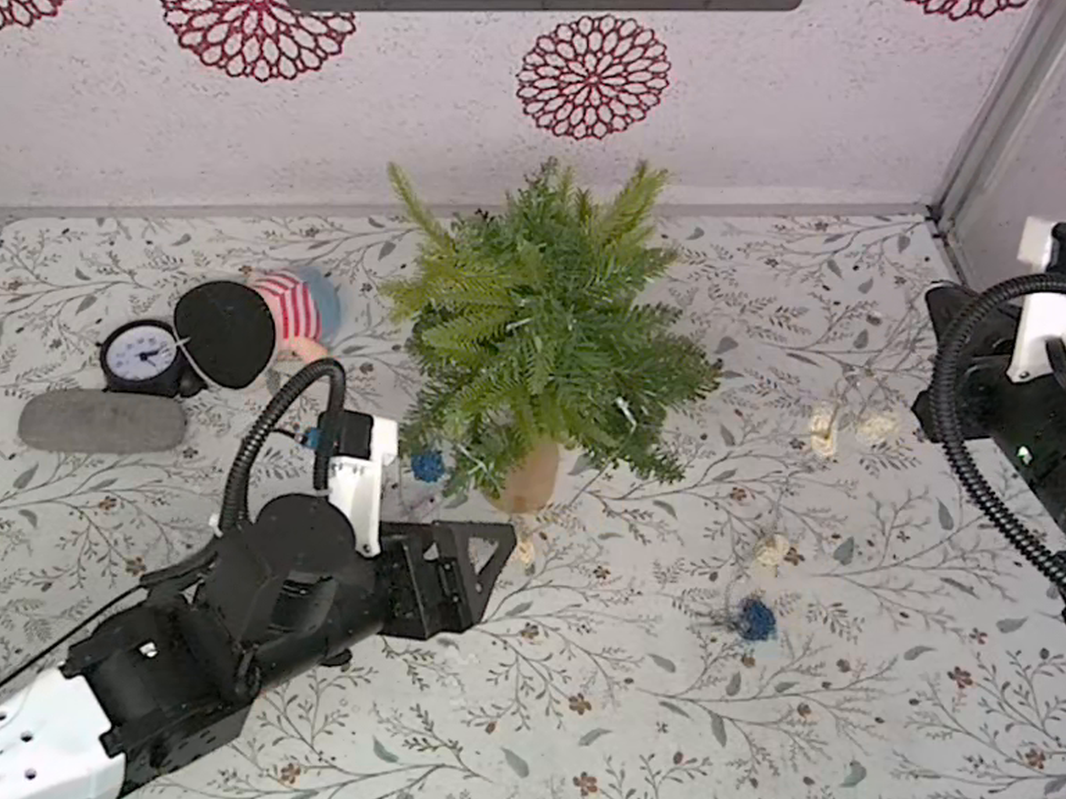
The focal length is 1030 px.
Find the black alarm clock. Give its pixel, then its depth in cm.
(136, 355), 107.2 cm
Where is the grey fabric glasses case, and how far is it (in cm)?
(74, 421), 101.8 cm
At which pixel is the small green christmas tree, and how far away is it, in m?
(542, 333), 0.749 m
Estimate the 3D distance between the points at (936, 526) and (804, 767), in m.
0.28
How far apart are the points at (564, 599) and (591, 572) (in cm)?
3.9
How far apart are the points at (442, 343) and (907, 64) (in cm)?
70.8
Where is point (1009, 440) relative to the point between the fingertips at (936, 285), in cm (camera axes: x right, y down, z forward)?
-0.6, 8.9, -9.3
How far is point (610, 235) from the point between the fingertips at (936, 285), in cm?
22.8
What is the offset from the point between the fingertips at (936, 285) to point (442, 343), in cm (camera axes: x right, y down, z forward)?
-31.9, 4.0, 7.9
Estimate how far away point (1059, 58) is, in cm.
108.2
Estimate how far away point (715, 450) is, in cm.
103.8
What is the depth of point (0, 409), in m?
1.06
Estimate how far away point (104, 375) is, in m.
1.05
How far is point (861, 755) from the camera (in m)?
0.85
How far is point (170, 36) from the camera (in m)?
1.09
